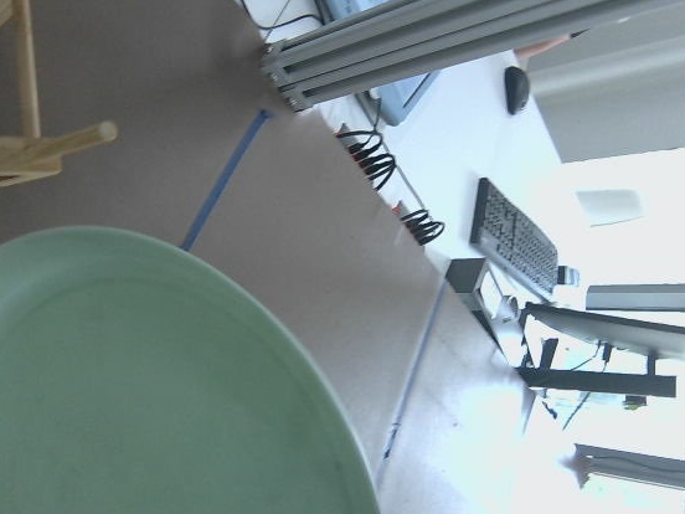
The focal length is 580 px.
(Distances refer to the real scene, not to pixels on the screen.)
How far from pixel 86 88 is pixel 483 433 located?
0.704 m

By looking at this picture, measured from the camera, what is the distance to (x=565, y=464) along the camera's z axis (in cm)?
106.0

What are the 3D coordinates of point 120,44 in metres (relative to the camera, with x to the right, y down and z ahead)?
(-0.173, -0.166, 0.450)

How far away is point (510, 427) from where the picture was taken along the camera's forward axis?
92.5 centimetres

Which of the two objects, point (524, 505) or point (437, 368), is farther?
point (524, 505)

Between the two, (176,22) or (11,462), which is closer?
(11,462)

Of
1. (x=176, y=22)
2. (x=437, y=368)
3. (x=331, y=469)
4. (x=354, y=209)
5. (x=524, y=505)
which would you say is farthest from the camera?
(x=524, y=505)

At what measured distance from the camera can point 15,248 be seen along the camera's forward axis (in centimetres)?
18.7

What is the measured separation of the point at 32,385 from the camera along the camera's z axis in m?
0.196

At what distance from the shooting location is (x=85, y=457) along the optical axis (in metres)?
0.190

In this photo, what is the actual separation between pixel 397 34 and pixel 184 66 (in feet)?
0.627

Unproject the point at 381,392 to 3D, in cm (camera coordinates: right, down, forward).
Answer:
(4.6, 16.1, 68.0)

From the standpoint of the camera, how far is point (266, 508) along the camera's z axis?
6.85 inches

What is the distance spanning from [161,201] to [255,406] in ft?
1.078

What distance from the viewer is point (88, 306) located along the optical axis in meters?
0.194

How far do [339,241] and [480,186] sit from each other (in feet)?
1.538

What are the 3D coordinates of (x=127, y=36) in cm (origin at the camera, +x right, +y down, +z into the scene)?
(-16.9, -17.4, 45.4)

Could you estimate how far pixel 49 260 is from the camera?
191mm

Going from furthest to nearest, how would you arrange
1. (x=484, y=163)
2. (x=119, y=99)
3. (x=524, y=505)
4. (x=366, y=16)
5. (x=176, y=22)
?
1. (x=484, y=163)
2. (x=524, y=505)
3. (x=366, y=16)
4. (x=176, y=22)
5. (x=119, y=99)

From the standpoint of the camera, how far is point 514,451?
930 mm

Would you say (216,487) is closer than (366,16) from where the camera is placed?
Yes

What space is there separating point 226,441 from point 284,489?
24mm

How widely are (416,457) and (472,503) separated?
0.174 metres
